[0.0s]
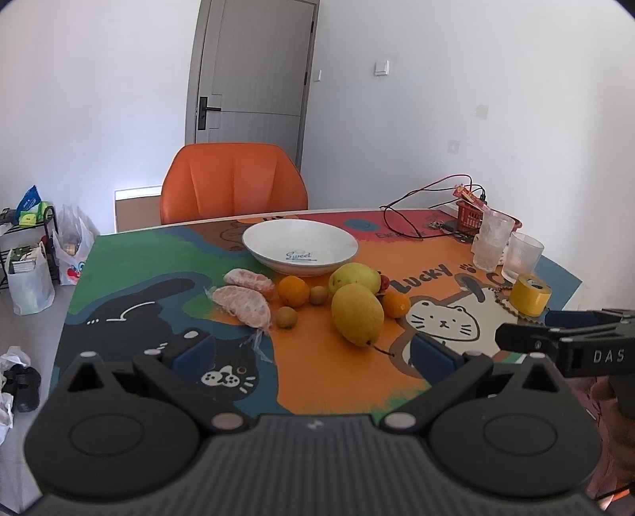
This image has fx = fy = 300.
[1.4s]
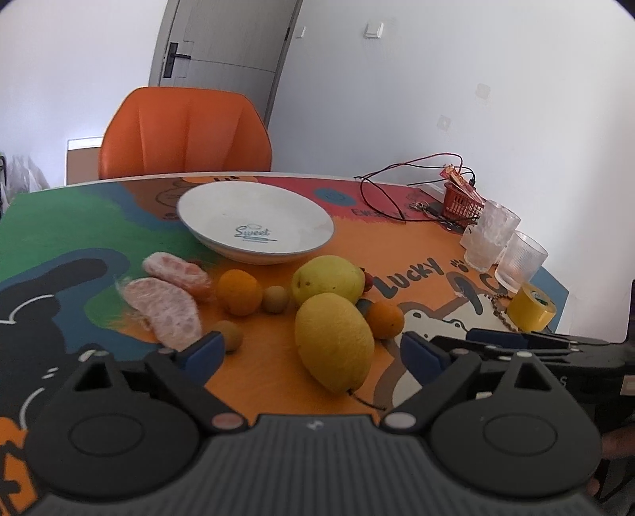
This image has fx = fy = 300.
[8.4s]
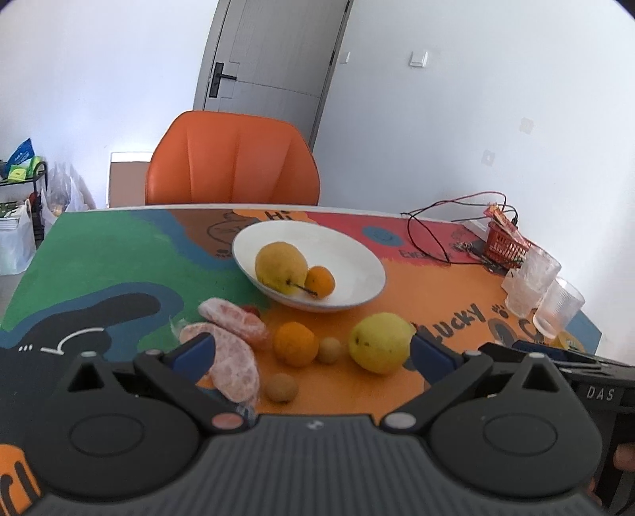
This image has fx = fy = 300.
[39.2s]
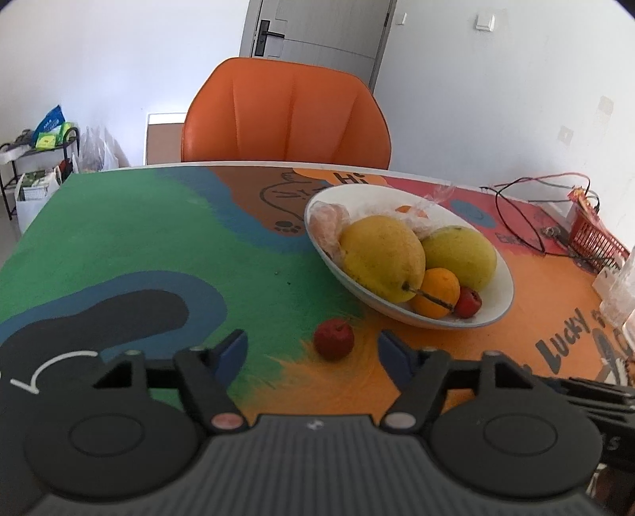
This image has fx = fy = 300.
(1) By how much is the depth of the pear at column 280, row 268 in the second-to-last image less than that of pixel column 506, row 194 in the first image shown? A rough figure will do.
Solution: 22 inches
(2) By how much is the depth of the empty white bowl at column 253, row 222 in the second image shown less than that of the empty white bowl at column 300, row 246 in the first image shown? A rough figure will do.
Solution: 6 inches
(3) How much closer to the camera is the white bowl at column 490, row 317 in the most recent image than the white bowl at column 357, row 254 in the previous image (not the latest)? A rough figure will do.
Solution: 10 inches
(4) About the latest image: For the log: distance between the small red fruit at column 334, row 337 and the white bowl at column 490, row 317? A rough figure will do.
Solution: 5 inches
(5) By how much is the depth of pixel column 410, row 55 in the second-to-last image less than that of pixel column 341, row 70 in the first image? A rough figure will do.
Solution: 17 inches
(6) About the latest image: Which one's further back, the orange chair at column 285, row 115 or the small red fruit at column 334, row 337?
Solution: The orange chair
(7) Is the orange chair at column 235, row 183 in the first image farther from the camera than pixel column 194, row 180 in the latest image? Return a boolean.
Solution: True
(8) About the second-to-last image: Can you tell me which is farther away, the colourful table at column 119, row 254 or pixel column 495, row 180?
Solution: Pixel column 495, row 180
